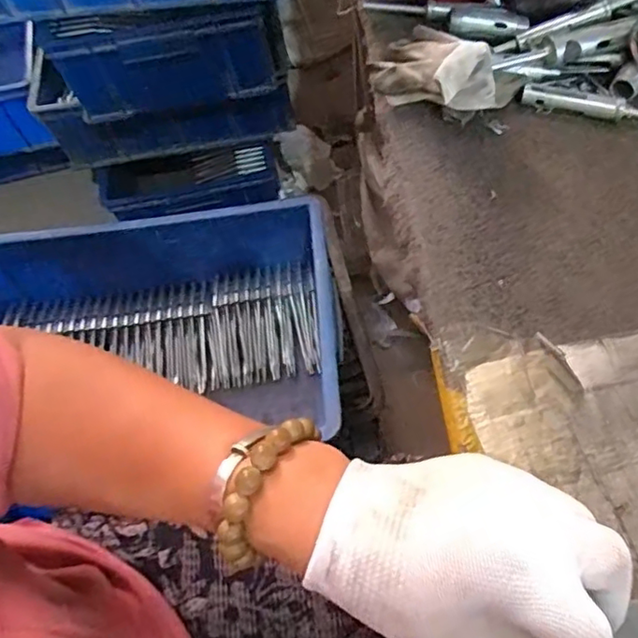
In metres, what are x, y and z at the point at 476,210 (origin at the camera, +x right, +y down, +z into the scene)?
(0.112, -0.077, 0.394)

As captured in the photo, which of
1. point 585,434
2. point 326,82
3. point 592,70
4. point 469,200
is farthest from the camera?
point 326,82

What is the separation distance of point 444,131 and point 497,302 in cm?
15.3

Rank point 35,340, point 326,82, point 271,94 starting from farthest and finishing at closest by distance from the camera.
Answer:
point 326,82 → point 271,94 → point 35,340

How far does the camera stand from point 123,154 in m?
1.001

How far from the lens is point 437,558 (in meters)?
0.239

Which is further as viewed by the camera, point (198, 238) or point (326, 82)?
point (326, 82)

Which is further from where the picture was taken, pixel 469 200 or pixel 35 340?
pixel 469 200

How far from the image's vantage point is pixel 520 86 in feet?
1.400

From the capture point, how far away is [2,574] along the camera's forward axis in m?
0.317

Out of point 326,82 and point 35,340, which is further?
point 326,82

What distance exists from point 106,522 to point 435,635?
319mm

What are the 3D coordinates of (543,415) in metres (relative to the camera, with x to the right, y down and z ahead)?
(0.129, 0.055, 0.325)

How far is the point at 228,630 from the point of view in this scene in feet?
1.423

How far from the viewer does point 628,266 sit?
37.2cm

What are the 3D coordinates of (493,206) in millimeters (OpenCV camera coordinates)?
(125, -81, 396)

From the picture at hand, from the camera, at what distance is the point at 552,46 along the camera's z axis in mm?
421

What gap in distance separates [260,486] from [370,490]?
50 millimetres

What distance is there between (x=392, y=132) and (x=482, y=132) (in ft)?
0.230

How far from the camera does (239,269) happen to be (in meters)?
0.720

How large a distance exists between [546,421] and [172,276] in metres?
0.511

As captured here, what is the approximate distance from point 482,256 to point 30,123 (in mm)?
915

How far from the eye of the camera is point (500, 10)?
0.470 m
